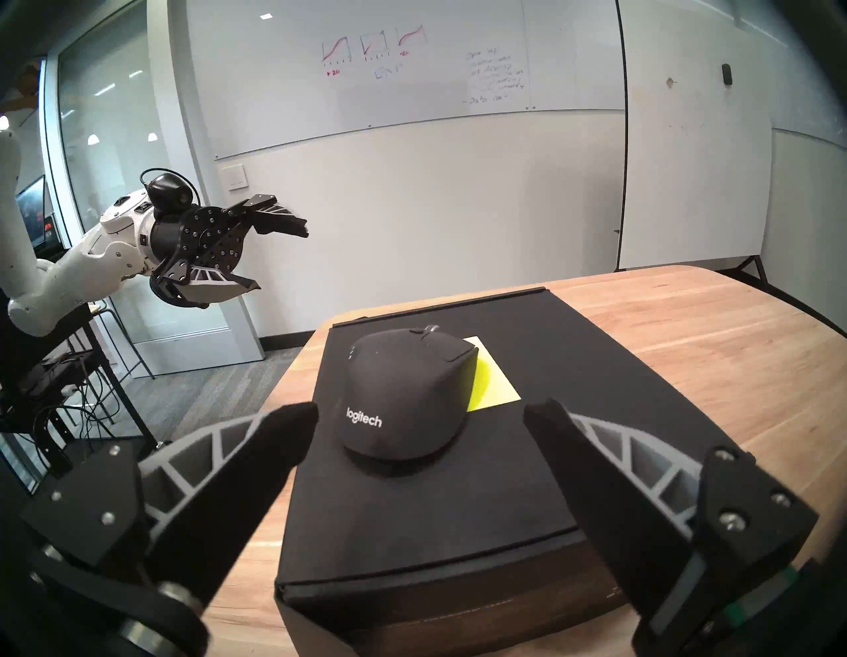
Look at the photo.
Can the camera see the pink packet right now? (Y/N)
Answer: N
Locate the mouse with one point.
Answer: x=406, y=398
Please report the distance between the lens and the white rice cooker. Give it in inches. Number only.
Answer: White rice cooker not found
